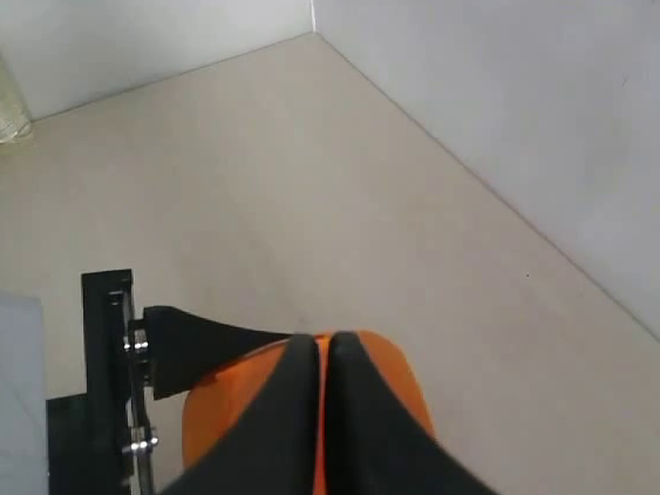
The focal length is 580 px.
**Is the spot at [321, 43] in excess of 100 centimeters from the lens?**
no

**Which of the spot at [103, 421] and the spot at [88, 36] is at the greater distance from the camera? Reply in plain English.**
The spot at [88, 36] sits farther back.

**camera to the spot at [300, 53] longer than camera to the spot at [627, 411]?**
yes

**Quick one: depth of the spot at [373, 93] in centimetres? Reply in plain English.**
I'd estimate 63.8 centimeters.

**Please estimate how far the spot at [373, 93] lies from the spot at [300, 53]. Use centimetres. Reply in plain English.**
The distance is about 12.9 centimeters.

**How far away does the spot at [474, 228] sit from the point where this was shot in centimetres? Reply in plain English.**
About 49.4 centimeters from the camera.

